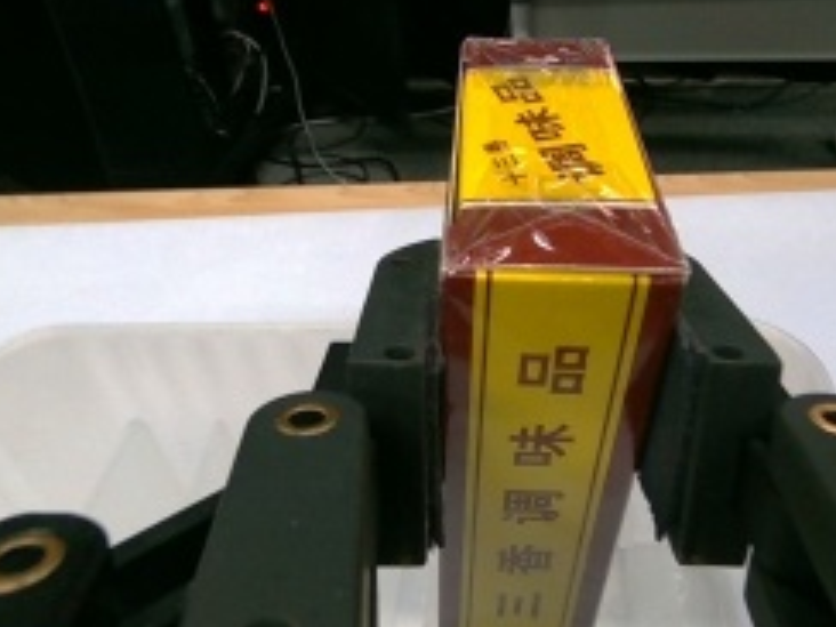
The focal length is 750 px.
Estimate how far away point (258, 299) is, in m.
0.368
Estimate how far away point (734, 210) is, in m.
0.394
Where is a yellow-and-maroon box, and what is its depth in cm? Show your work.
Location: (563, 265)
Edges: (446, 361), (658, 363)
Size in pixels = √((658 − 446)² + (363 − 361)²) = 212 px
True size ≈ 2.4 cm
Distance from the camera = focal length × true size ÷ size in pixels = 750 × 2.4 ÷ 212 = 8.5 cm
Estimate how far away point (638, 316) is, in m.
0.080
